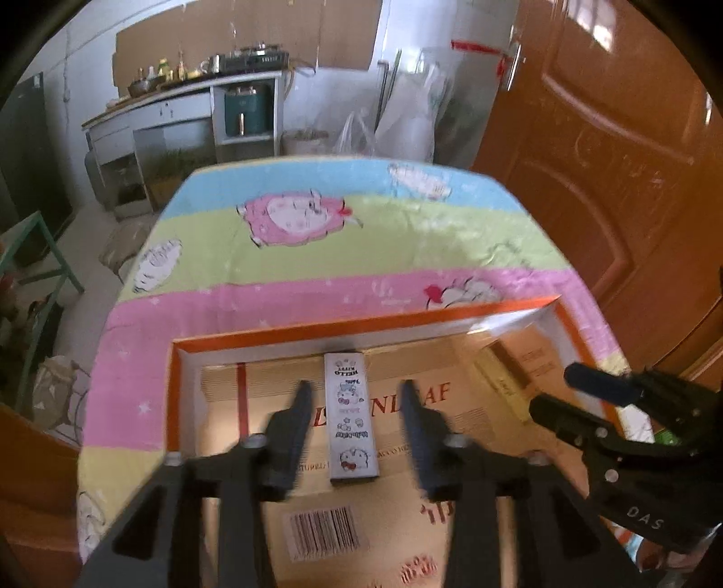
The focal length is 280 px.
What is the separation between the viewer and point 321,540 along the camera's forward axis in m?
0.106

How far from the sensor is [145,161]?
105.6 centimetres

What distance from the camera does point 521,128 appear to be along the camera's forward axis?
0.552 meters

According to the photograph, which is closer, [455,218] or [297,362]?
[297,362]

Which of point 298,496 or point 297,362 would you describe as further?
point 297,362

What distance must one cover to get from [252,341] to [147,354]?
0.309ft

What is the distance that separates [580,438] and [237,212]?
346mm

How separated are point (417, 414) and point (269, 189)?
0.316m

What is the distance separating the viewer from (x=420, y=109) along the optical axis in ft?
3.070

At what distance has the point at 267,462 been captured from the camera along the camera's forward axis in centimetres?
7.1

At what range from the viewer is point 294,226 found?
0.858ft

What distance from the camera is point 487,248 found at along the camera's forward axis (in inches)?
11.21

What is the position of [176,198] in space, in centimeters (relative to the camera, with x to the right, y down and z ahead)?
(-24.5, -15.7, 28.7)

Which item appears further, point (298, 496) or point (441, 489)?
point (298, 496)

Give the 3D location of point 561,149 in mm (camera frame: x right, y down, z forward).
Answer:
(494, -410, 450)

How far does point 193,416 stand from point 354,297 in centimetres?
14.3

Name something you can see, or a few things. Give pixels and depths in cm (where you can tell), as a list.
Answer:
- white back wall (407, 54)
- white cartoon-printed box (351, 416): 14.3 cm

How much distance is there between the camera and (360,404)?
0.487 ft
